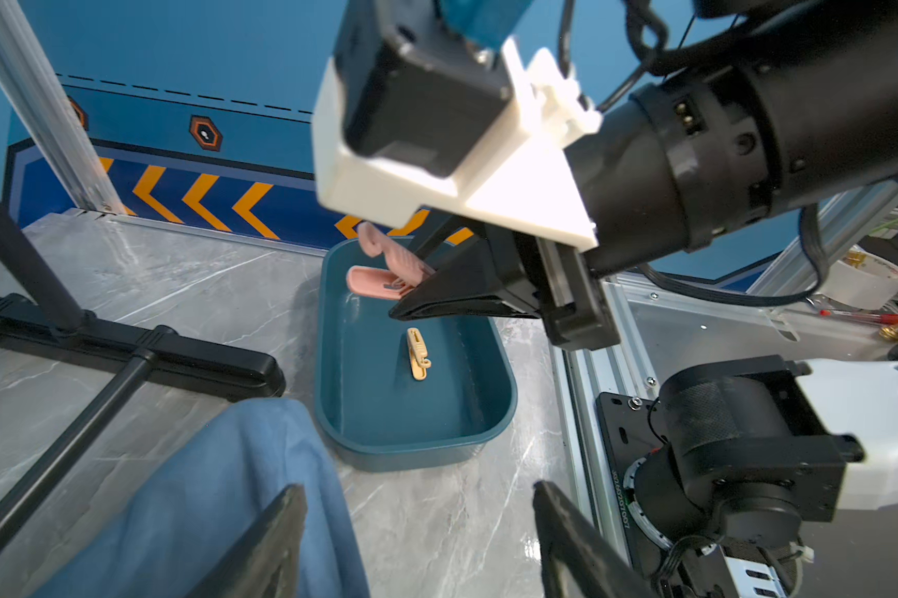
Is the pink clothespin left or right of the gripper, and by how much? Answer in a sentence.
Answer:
To be in line with the pink clothespin, the fingertips should slide 0.017 metres left.
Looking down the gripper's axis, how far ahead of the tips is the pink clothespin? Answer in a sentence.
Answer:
Moving straight along its axis, the tool tip reaches the level of the pink clothespin after 0.098 metres.
